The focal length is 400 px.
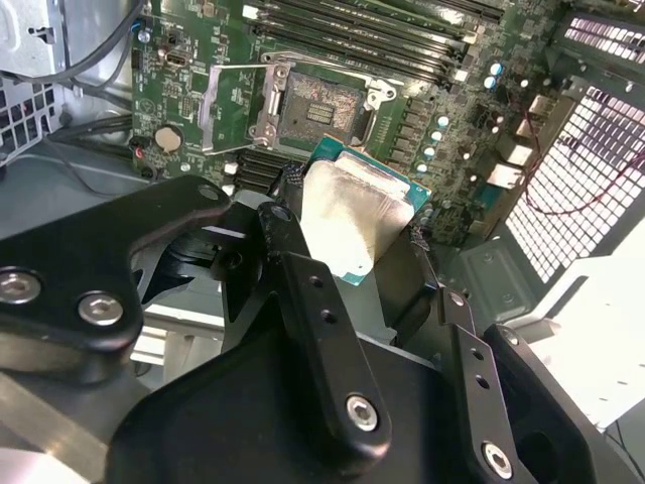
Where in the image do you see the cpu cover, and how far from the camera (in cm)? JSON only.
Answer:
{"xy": [210, 109], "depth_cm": 30.8}

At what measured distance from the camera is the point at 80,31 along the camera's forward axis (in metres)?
0.290

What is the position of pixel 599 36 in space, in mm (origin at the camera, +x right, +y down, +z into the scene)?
(166, -121, 235)

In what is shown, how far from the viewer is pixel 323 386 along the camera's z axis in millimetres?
63

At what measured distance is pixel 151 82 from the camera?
298 mm

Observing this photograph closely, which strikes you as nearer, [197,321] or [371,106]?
[197,321]

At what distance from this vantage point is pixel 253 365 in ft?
0.231

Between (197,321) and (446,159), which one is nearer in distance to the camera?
(197,321)

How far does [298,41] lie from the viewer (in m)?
0.278

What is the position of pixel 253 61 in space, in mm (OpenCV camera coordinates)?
(-48, -129, 288)

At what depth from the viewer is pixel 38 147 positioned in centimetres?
32.6

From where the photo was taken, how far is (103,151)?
34.6 centimetres

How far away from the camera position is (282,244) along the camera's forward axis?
98 mm

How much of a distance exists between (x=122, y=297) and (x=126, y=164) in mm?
322

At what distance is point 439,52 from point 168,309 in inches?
9.68

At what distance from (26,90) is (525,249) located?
0.372 m

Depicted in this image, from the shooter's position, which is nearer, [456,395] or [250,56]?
[456,395]

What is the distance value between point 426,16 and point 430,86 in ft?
0.154
